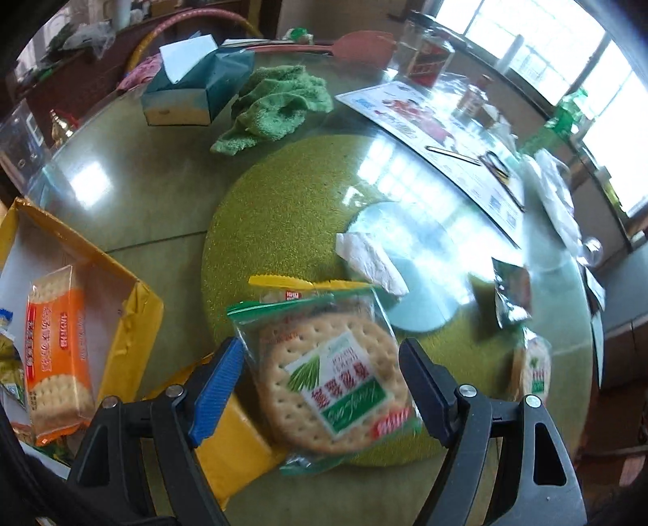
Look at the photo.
<question>Given the spot at (295,244) and the spot at (327,357), return the one closer to the camera.
A. the spot at (327,357)
B. the spot at (295,244)</question>
<answer>A</answer>
<question>What's the z-distance of the spot at (335,431) from the camera?
A. 10 cm
B. 19 cm
C. 67 cm
D. 36 cm</question>
<answer>A</answer>
<question>What depth does the camera see the spot at (184,143) at?
A. 21 cm
B. 40 cm</question>
<answer>A</answer>
<question>how far away is the spot at (476,121) from the camera in this shot
A. 87 cm
B. 40 cm
C. 19 cm</question>
<answer>B</answer>
